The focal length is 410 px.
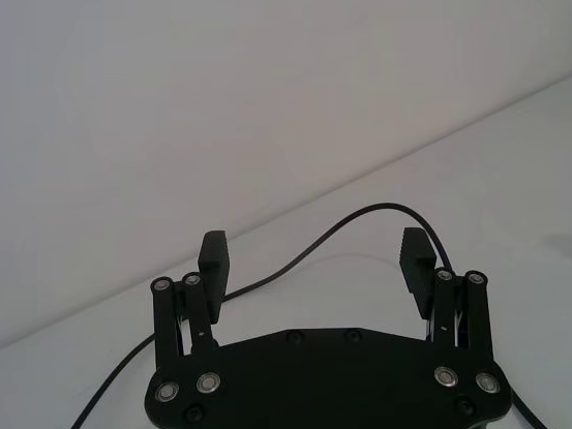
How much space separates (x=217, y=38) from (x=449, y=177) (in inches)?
12.80

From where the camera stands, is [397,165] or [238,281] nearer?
[238,281]

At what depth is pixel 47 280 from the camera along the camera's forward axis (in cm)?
37.5

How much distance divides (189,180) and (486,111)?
45.4cm

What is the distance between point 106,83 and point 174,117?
0.206ft

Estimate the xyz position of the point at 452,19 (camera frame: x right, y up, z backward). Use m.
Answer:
(0.210, 0.247, -0.496)

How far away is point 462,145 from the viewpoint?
573mm

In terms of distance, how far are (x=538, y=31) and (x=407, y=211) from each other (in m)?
0.38

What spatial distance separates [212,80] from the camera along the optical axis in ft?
1.25

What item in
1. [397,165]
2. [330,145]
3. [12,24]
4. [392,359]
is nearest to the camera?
[392,359]

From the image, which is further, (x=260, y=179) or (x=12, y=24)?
(x=260, y=179)

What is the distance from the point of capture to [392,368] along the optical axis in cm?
10.4

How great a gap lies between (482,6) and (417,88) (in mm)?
144

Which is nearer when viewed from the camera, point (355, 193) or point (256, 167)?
point (256, 167)

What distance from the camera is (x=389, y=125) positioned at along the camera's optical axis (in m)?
0.51

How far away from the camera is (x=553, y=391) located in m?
0.26

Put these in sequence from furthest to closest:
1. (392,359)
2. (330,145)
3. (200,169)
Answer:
(330,145) > (200,169) > (392,359)

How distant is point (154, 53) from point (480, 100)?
0.46 metres

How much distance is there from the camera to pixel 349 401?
9.7 cm

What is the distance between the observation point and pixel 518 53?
0.58 m

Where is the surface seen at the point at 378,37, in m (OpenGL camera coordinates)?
(0.105, 0.201, -0.452)

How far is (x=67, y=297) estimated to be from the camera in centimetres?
39.0

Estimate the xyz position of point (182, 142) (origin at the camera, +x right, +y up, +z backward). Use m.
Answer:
(-0.098, 0.069, -0.389)
